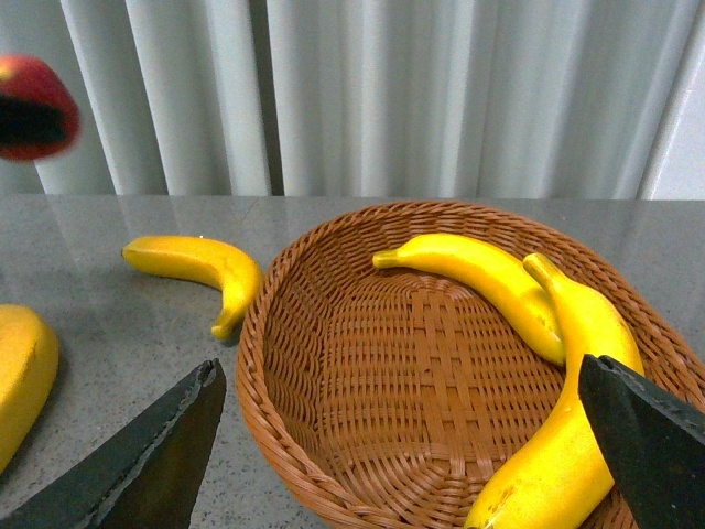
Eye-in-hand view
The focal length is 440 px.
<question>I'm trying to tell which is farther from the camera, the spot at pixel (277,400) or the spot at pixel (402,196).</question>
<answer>The spot at pixel (402,196)</answer>
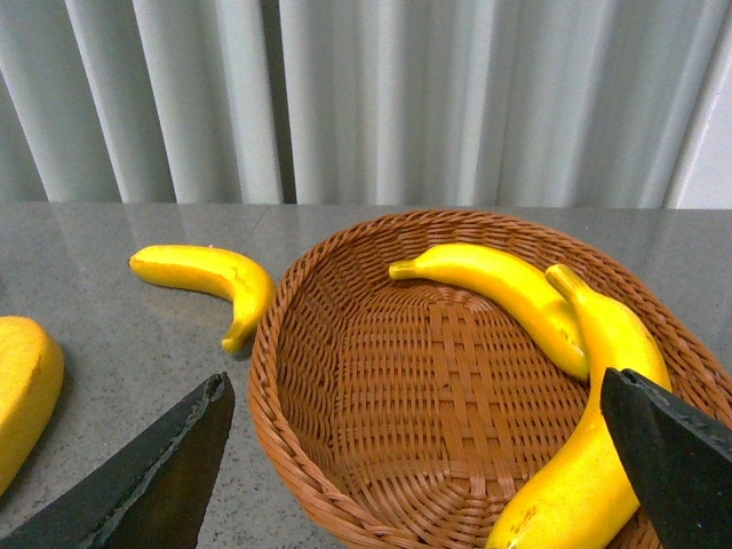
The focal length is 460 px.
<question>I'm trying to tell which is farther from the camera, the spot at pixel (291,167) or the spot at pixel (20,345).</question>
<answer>The spot at pixel (291,167)</answer>
